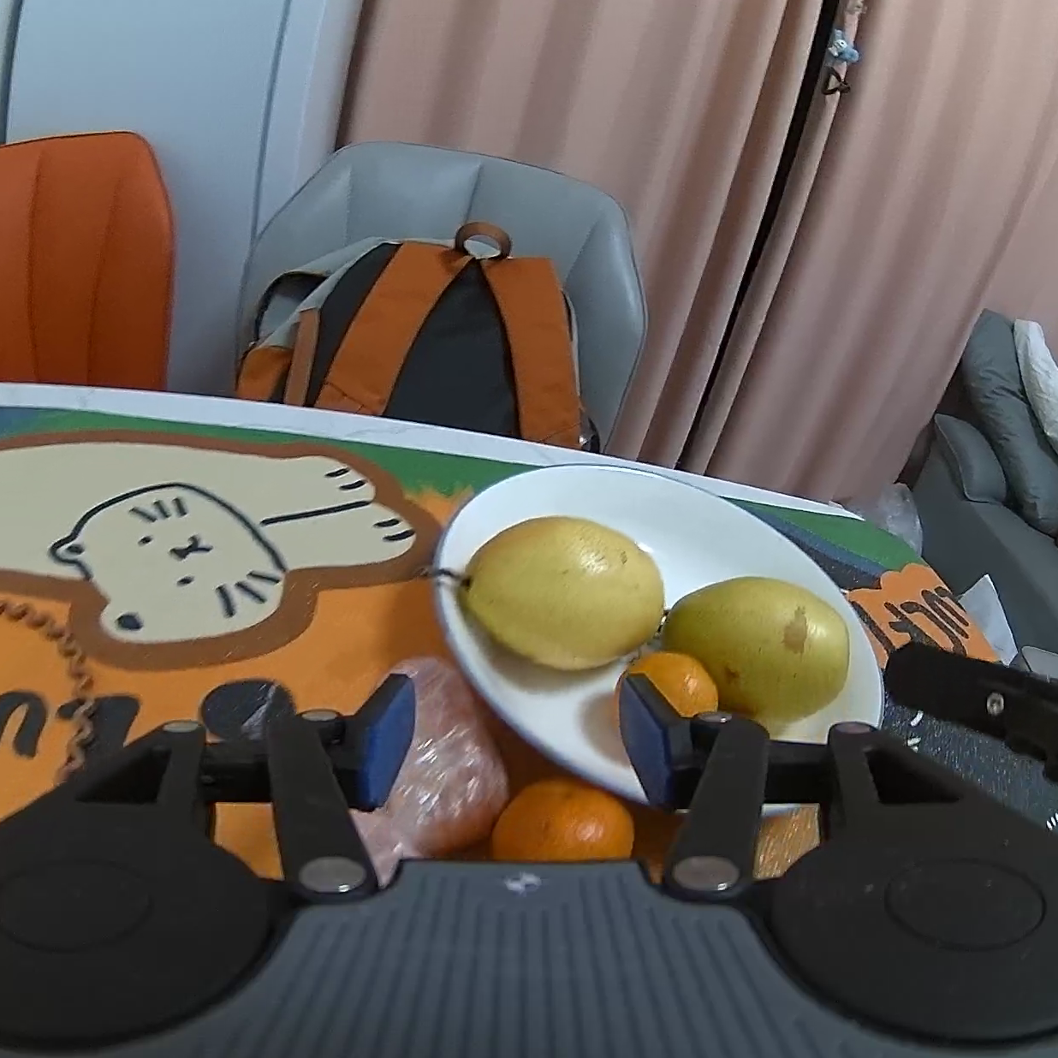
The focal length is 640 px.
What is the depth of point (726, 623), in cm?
23.5
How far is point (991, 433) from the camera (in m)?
1.560
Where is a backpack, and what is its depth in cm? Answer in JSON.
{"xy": [457, 335], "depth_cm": 61.7}
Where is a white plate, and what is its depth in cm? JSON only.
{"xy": [699, 539], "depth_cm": 33.3}
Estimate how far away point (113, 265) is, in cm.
69.1
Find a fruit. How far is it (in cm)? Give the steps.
Location: (567, 593)
Endpoints: (476, 552), (655, 631)
Size in the image = sqrt((655 - 476)^2 + (631 - 552)^2) = 196 px
True size ≈ 7.6 cm
Depth = focal length * true size / size in the image = 640 * 7.6 / 196 = 24.8 cm
